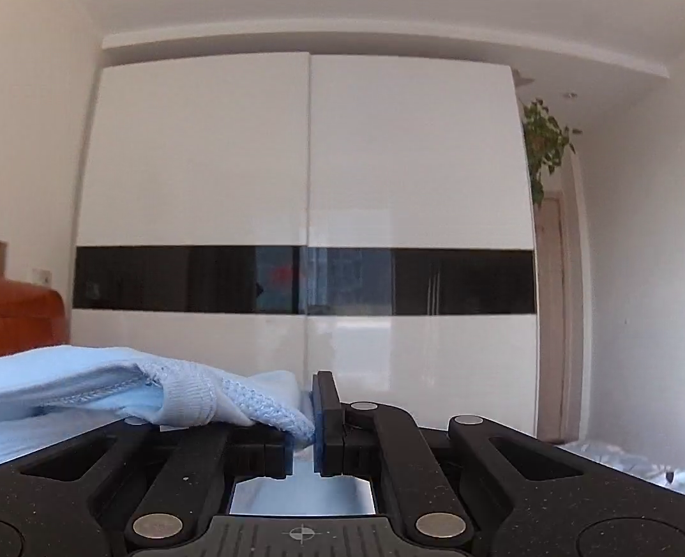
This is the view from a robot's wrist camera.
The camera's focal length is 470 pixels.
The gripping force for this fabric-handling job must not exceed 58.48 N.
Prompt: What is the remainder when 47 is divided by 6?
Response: The remainder is 5.

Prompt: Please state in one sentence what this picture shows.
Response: The picture shows a black gripper beside light blue fabric in a room with a large white sliding-door wardrobe.

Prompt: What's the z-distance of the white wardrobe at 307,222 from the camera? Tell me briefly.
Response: I'd estimate 200 centimetres.

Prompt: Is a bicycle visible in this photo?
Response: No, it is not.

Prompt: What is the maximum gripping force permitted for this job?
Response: The maximum permitted gripping force is 58.48 N.

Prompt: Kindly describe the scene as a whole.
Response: The view is of an indoor room with pale walls, in which a white wardrobe with a dark glossy horizontal band stands against the far side. A black gripper occupies the foreground, with light blue fabric at its left jaw. Green leaves hang near the upper right of the wardrobe, and a reddish-orange piece of furniture is partly visible at the left edge.

